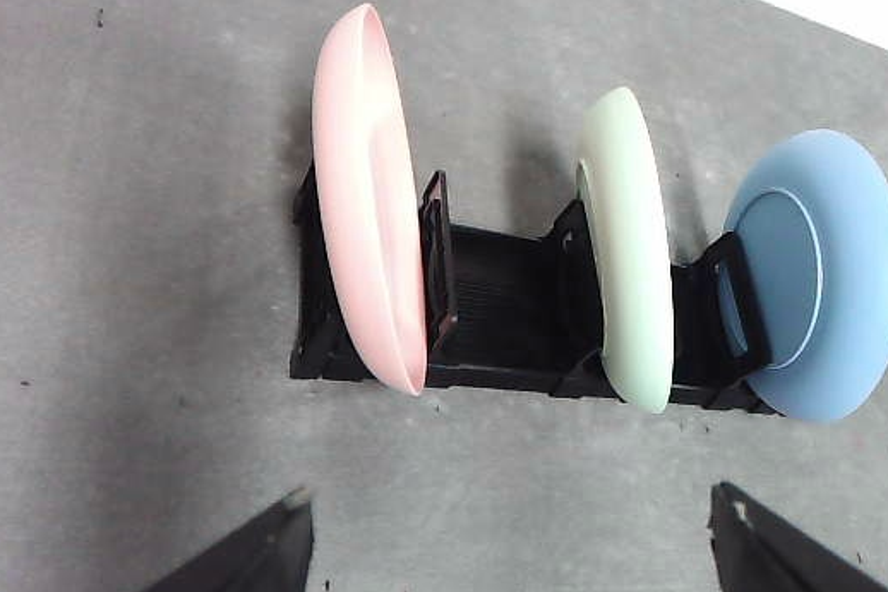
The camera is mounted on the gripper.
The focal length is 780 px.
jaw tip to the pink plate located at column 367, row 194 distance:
222mm
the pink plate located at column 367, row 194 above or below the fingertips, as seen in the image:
above
